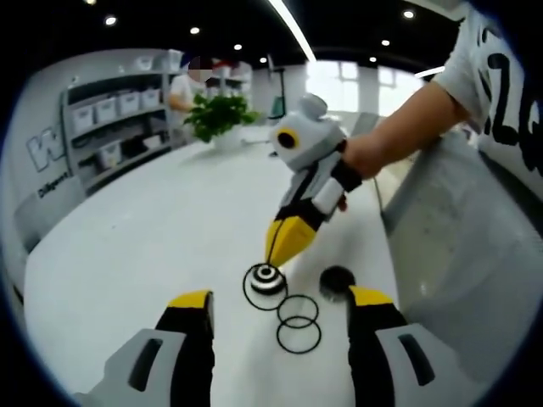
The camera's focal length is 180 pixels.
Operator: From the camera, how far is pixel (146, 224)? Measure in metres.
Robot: 0.329 metres
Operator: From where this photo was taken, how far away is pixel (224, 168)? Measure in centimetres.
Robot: 60.3 centimetres
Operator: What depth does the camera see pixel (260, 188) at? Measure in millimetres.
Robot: 436 millimetres
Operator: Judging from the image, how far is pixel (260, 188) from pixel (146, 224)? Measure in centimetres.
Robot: 28.9 centimetres
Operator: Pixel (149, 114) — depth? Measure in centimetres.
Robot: 187.7 centimetres
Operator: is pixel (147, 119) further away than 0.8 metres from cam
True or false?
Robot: true
